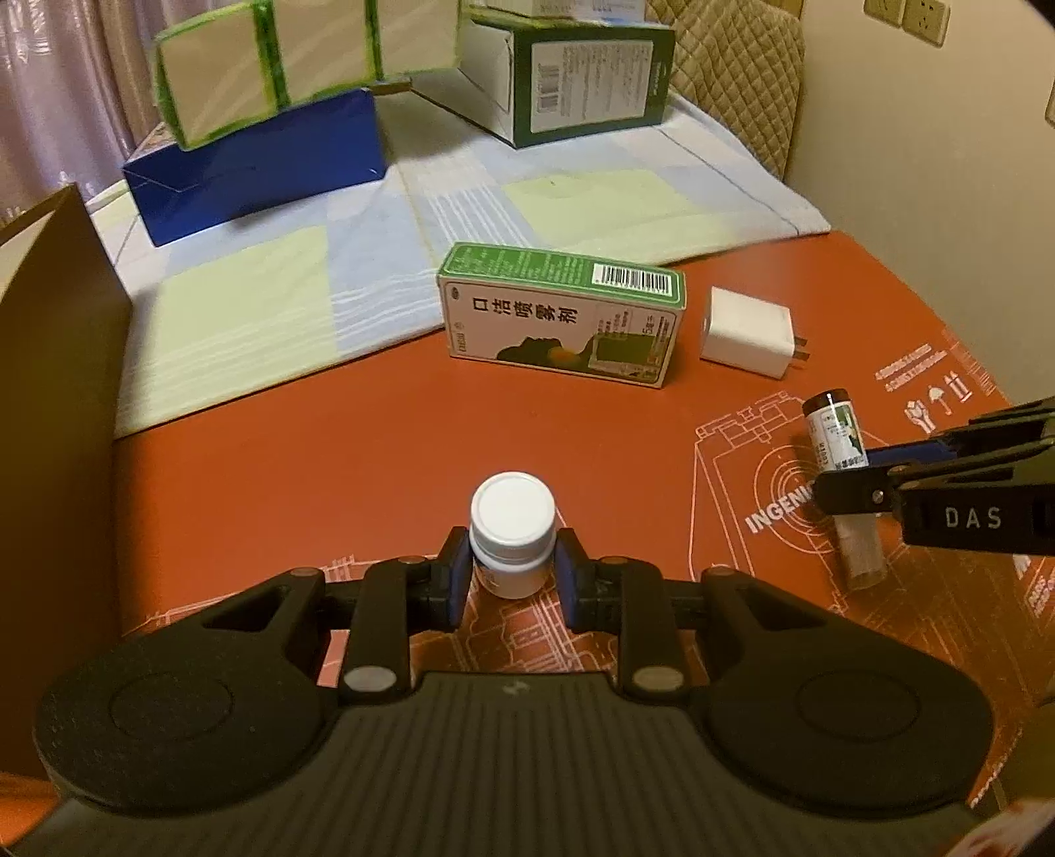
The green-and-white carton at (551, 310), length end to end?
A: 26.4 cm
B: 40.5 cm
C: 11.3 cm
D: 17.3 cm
C
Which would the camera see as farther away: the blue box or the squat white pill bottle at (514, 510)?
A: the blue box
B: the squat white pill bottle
A
